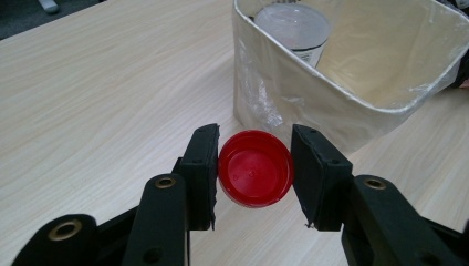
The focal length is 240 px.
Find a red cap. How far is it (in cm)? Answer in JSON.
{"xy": [254, 176], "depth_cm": 9.5}
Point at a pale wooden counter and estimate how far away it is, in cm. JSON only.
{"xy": [94, 100], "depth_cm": 31.1}
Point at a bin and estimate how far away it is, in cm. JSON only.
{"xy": [288, 94], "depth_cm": 18.1}
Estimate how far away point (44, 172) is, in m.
0.259
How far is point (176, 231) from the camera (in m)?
0.054
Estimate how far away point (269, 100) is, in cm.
19.4
